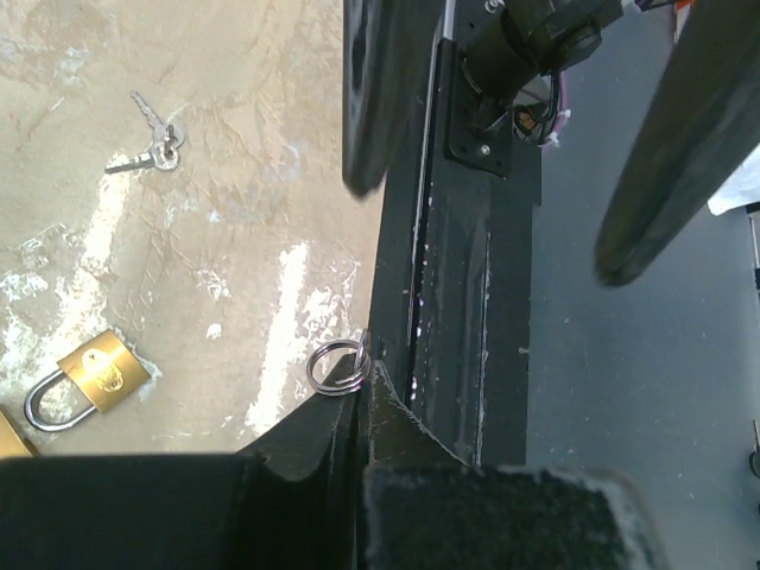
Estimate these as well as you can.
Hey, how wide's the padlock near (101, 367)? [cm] 3.3 centimetres
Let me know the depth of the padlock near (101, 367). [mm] 255 millimetres
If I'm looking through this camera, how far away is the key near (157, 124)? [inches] 12.1 inches
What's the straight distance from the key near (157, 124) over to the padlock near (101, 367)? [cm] 16.3 centimetres
